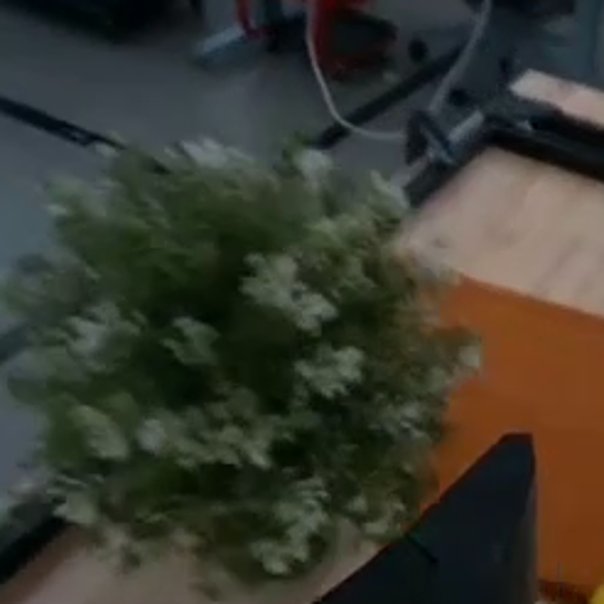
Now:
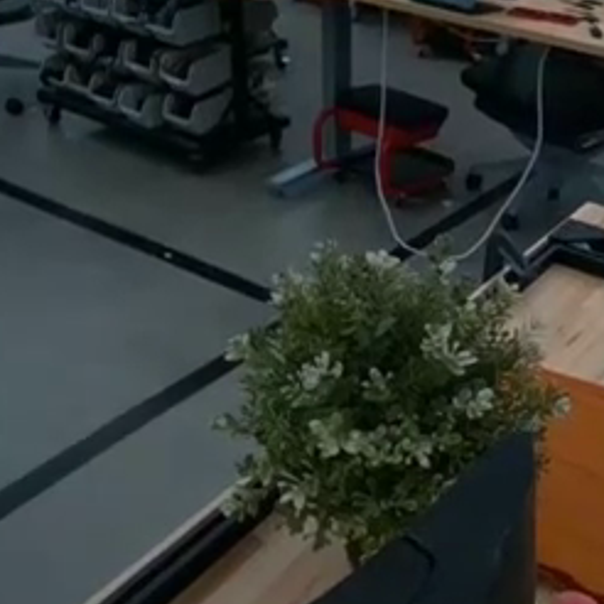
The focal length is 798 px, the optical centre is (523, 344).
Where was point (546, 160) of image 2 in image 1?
[496, 26]
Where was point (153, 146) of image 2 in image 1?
[58, 10]
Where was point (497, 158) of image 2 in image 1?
[442, 24]
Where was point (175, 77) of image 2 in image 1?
out of view
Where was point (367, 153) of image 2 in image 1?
[298, 18]
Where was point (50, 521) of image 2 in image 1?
out of view
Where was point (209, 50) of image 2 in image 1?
out of view
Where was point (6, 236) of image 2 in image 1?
out of view
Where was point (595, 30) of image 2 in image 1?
out of view
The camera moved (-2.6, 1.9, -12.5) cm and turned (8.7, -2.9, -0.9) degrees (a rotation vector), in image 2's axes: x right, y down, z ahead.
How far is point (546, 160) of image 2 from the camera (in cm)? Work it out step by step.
In image 1: (496, 26)
Lens distortion: small
Without the rotation = (496, 26) rotated by (-8.7, 2.9, 0.9) degrees = (541, 159)
Parallax in x = 541 - 546 = -5 px, too small to triangulate
Depth by eye ≈ 321.2 cm
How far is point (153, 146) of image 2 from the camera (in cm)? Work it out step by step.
In image 1: (58, 10)
Lens distortion: too large to triangulate
Depth by eye ≈ 333.0 cm
